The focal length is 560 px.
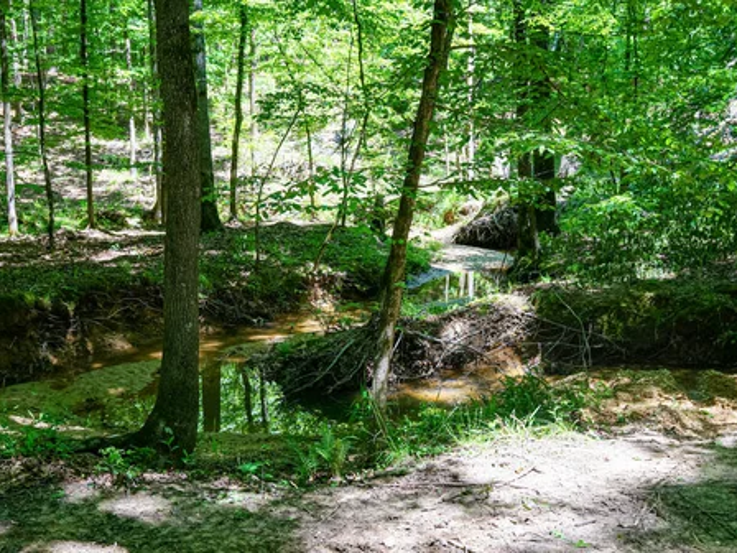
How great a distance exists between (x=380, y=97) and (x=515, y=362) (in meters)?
4.61

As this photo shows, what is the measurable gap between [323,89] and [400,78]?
128cm

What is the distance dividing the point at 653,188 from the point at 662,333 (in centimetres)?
221

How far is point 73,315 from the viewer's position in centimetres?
887

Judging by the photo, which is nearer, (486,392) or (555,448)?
(555,448)

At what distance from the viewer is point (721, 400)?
5998 millimetres

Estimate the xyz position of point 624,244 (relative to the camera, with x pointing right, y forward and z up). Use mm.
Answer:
(4474, 10040, 562)

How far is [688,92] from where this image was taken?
335 inches

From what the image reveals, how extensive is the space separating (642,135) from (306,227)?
13.2 meters

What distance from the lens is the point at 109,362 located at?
862 cm

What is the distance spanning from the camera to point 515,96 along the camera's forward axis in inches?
233

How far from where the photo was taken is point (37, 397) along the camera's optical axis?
6.98m

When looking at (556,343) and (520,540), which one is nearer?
(520,540)

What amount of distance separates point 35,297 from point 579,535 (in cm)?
820

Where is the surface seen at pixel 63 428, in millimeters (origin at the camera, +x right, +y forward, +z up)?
(-3143, 5672, -1566)

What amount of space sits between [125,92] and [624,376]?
1143 centimetres

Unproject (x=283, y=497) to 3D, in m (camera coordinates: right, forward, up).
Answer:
(-0.59, 3.85, -1.52)

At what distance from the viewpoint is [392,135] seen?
21.8 feet

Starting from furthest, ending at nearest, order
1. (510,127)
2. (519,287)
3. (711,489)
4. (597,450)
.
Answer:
1. (519,287)
2. (510,127)
3. (597,450)
4. (711,489)

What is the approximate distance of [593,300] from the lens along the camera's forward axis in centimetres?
865

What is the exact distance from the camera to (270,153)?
83.3ft

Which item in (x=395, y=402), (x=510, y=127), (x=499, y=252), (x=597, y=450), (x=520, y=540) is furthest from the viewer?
(x=499, y=252)

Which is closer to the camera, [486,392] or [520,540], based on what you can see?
[520,540]
